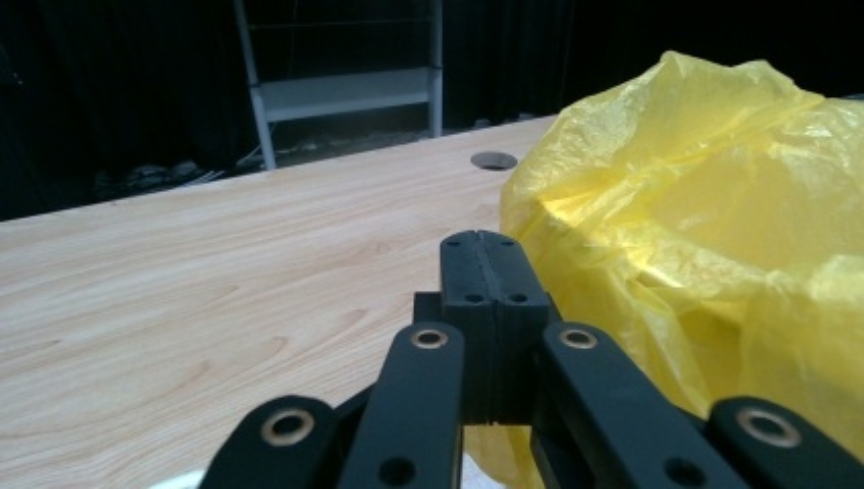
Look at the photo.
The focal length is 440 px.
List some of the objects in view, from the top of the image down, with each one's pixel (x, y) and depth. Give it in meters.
- grey metal shelf: [274, 102], 1.677 m
- yellow plastic bag: [706, 216], 0.147 m

